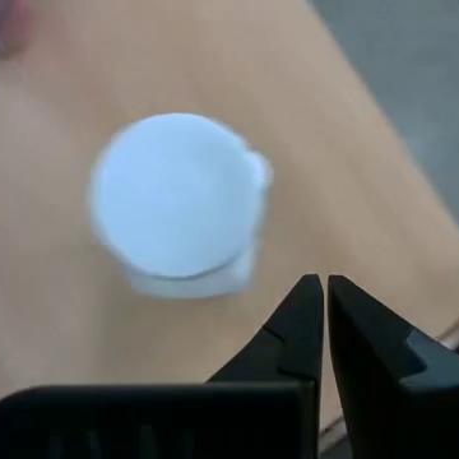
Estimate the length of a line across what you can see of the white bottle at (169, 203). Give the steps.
True size ~ 4.0 cm
Edge pixels: (90, 188), (261, 222)
Apparent size = sqrt((261 - 90)**2 + (222 - 188)**2) = 174 px
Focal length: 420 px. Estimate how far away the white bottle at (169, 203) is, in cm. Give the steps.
Depth = focal length * true size / apparent size = 420 * 4.0 / 174 = 9.7 cm
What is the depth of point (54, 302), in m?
0.164
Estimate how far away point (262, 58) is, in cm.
19.2
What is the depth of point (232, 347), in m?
0.174
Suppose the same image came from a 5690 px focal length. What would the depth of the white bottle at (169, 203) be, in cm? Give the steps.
Depth = focal length * true size / apparent size = 5690 * 4.0 / 174 = 130.8 cm
